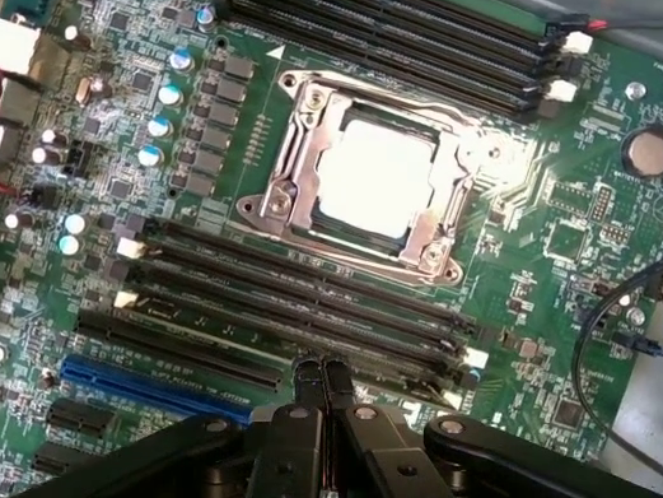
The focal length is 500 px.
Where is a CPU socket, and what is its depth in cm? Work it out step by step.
Location: (370, 178)
Edges: (279, 150), (464, 204)
Apparent span = √((464 − 279)² + (204 − 150)²) = 193 px
Real span ≈ 8.2 cm
Depth = focal length × real span ÷ apparent span = 500 × 8.2 ÷ 193 = 21.2 cm
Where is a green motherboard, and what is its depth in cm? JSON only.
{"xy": [558, 223], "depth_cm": 22.0}
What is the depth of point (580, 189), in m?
0.220
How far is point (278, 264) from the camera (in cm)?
21.2
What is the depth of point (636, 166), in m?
0.214
